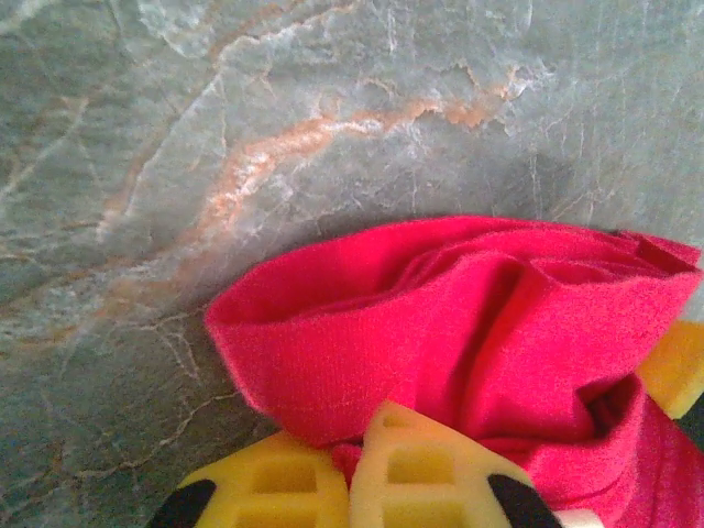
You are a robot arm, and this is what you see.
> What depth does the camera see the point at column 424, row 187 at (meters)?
0.098
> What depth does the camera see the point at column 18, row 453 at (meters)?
0.065
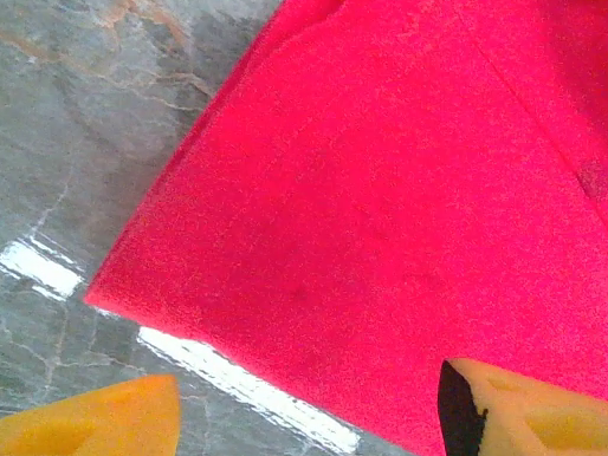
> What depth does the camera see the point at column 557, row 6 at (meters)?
0.110
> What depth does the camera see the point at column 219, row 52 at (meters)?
0.103
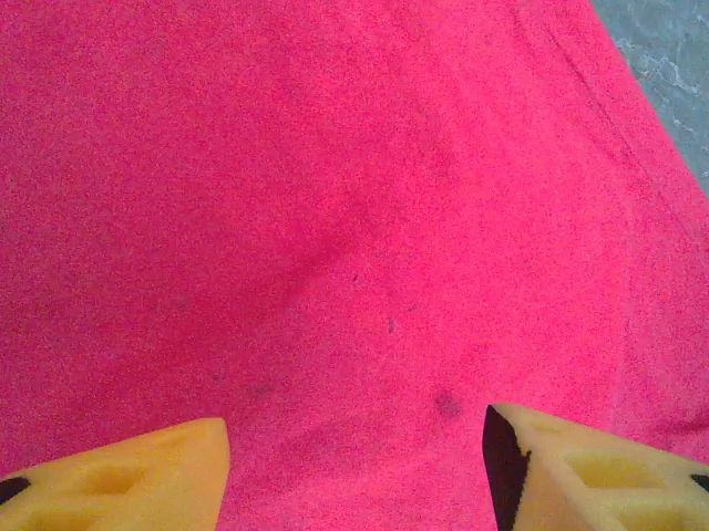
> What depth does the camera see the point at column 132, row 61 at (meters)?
0.110
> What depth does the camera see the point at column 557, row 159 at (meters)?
0.200
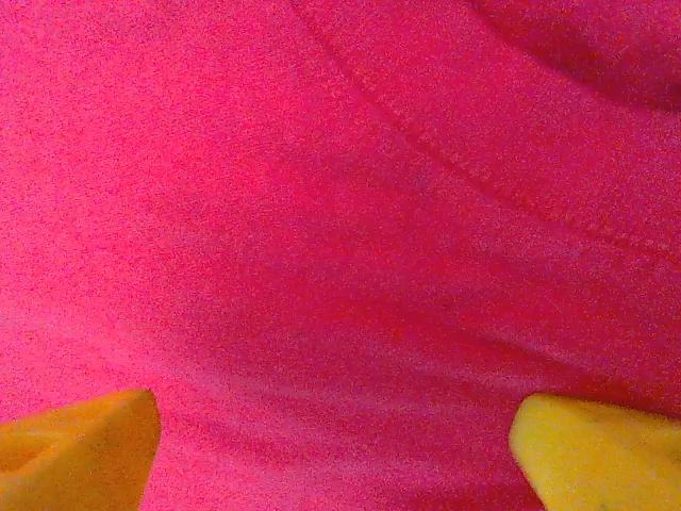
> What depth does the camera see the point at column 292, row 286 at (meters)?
0.094
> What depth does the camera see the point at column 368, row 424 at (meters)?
0.102
